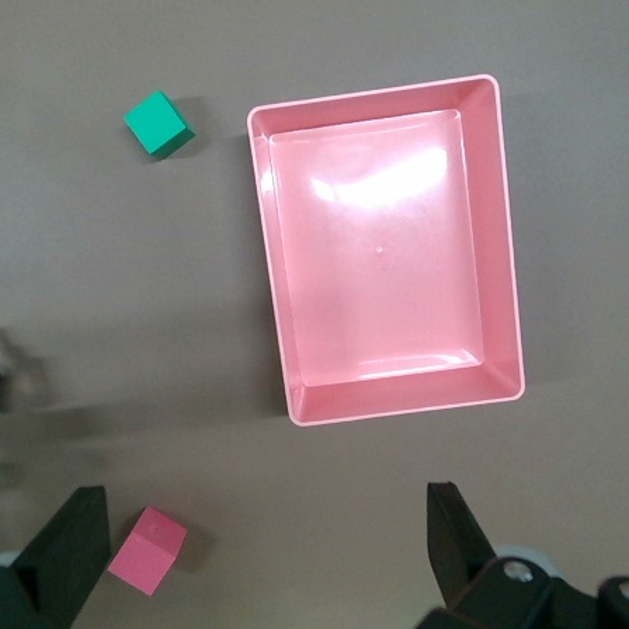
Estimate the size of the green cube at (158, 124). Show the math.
Physical span ~ 6.0 cm
Opposite edges: (141, 102), (176, 149)
Span in the image = sqrt((176 - 141)**2 + (149 - 102)**2) = 59 px
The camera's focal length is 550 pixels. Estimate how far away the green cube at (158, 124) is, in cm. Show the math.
Depth = focal length * physical span / span in the image = 550 * 6.0 / 59 = 55.9 cm
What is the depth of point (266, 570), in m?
0.69
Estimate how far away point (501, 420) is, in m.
0.65
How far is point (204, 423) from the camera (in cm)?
66.5
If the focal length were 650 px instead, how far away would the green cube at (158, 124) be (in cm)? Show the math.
Depth = focal length * physical span / span in the image = 650 * 6.0 / 59 = 66.1 cm
